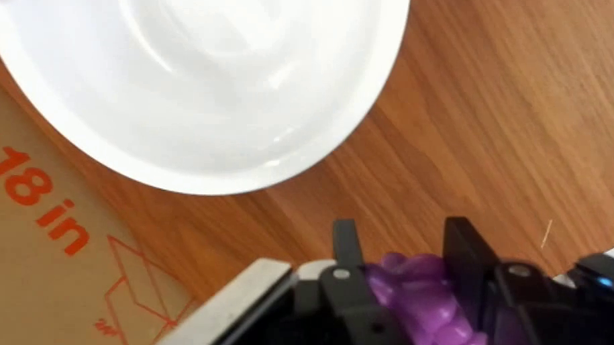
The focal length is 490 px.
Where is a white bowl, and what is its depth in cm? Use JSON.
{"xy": [201, 60], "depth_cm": 31.2}
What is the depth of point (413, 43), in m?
0.298
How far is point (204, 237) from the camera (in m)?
0.370
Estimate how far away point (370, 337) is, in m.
0.092
